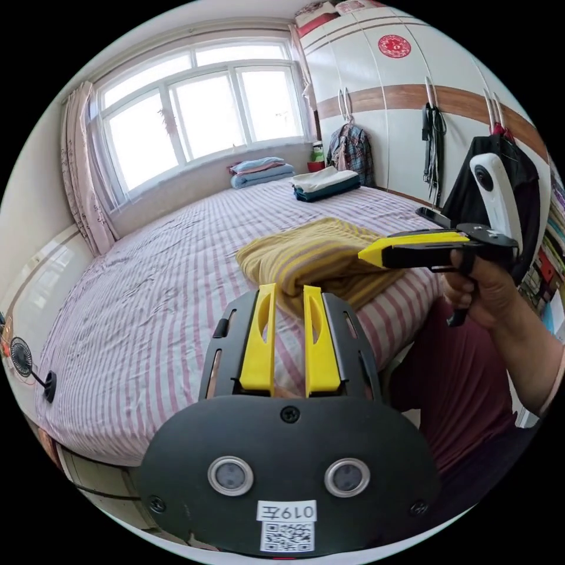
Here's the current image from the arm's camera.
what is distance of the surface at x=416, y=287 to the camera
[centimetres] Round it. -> 34
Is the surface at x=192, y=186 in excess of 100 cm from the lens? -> Yep
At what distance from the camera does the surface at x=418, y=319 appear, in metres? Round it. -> 0.34
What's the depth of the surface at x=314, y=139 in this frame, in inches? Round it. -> 83
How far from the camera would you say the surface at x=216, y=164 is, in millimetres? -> 1812
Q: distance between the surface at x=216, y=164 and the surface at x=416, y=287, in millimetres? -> 2570
